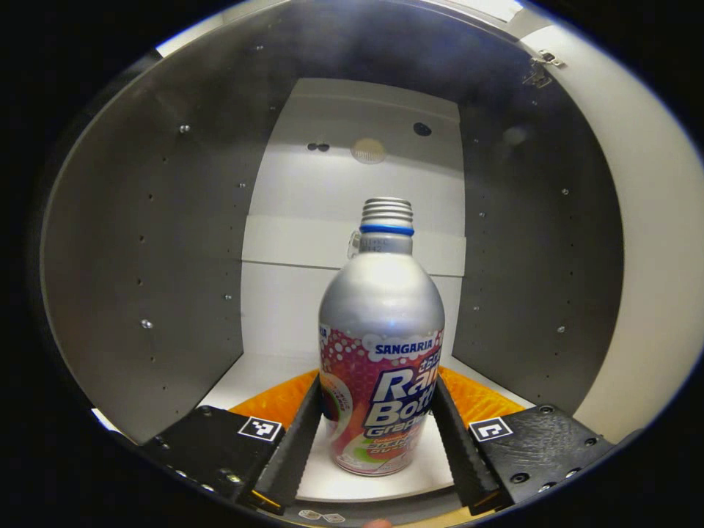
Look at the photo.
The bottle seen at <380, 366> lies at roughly 8.2 centimetres from the camera.
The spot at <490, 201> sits 26.9 centimetres from the camera.
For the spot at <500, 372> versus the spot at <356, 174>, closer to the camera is the spot at <500, 372>.
